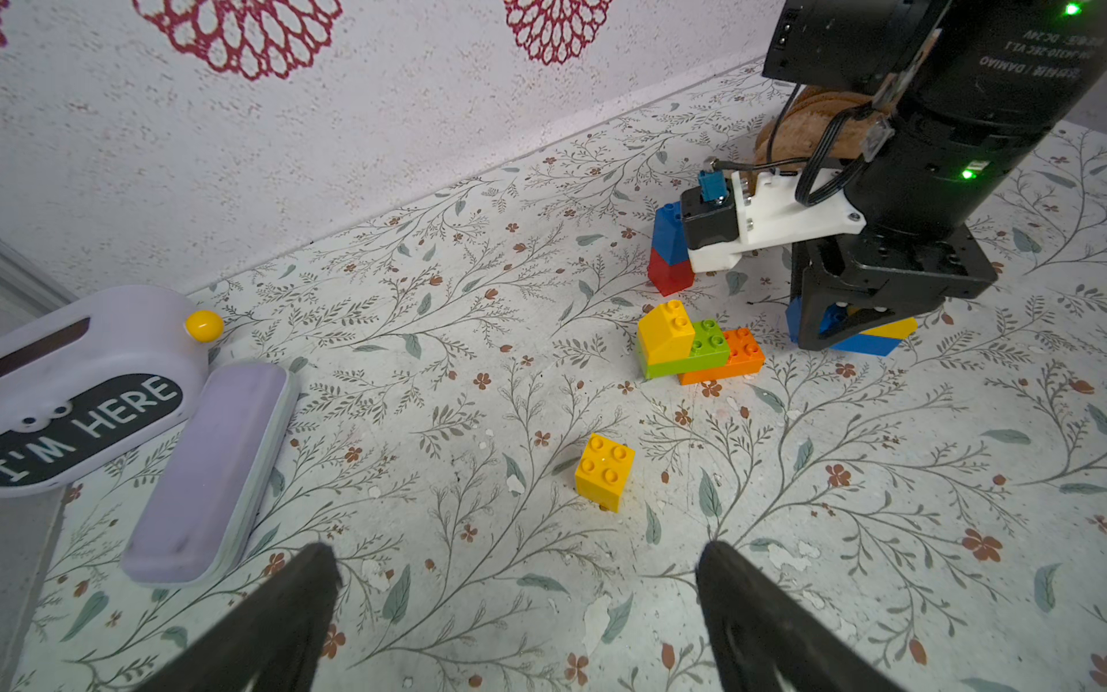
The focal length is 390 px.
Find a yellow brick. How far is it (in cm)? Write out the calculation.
Pixel: (605, 465)
Edge pixels: (579, 463), (626, 480)
Apparent size = √((626 − 579)² + (480 − 463)²) = 50 px
Physical size ≈ 3.2 cm
Depth = focal length × physical size ÷ apparent size = 390 × 3.2 ÷ 50 = 25.0 cm
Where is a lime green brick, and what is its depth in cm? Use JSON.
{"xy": [709, 354], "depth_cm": 29.3}
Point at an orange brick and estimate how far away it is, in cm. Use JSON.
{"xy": [747, 356], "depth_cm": 30.3}
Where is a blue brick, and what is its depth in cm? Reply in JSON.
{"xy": [670, 243], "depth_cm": 33.3}
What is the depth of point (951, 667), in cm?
20.6
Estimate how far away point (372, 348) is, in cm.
40.3
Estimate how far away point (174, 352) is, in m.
0.35
